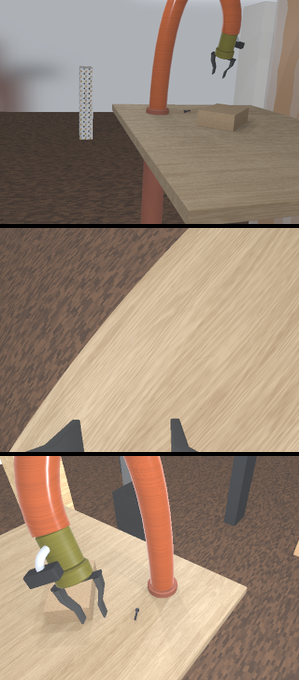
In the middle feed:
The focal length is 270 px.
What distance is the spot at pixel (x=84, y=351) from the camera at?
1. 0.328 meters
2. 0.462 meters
1.
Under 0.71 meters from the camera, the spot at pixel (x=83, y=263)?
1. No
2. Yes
1.
